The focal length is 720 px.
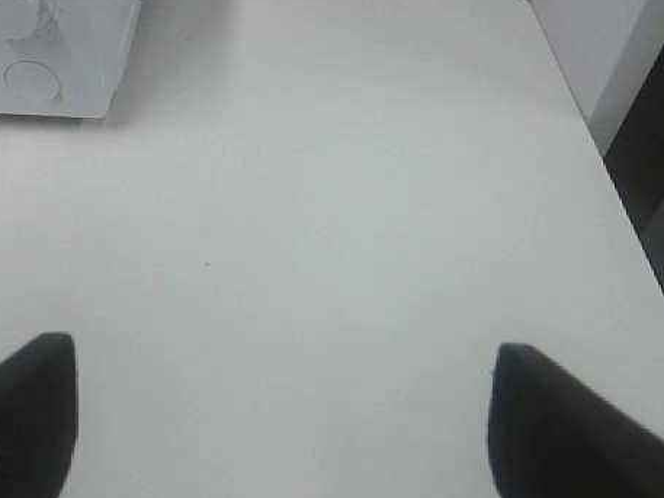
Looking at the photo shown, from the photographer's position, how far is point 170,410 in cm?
37.0

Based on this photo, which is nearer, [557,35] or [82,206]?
[82,206]

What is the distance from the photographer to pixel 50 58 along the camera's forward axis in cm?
44.6

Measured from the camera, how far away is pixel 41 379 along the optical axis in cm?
9.7

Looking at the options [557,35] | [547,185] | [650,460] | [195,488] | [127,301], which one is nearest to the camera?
[650,460]

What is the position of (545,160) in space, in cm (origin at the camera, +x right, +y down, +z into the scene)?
(14.8, -6.2, 51.2)

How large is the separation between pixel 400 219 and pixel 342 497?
0.18 metres

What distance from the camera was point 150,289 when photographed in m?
0.41

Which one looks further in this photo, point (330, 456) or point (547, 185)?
point (547, 185)

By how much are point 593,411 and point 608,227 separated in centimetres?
40.2

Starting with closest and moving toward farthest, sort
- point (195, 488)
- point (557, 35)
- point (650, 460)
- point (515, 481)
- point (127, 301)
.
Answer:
point (650, 460) → point (515, 481) → point (195, 488) → point (127, 301) → point (557, 35)

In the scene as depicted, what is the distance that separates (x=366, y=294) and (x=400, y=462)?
10.0cm

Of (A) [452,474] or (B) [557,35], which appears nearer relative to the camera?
(A) [452,474]

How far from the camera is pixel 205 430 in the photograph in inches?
14.37

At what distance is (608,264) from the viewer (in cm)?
45.6

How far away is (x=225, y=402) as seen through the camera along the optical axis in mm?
375

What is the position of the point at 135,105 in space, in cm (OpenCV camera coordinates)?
(-14.2, -10.4, 51.6)

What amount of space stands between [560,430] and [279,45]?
0.51 metres

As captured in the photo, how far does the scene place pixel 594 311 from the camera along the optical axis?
433 mm

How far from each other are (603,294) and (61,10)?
0.36 metres

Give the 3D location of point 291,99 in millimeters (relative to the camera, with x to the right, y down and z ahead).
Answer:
(-30, -111, 532)

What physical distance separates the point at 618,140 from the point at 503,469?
49.4cm

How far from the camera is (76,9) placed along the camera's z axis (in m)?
0.42
